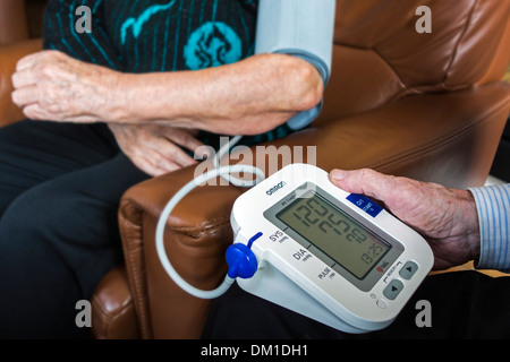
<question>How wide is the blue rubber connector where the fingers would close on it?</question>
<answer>26 millimetres.</answer>
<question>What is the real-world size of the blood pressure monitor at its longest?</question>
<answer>148 millimetres.</answer>
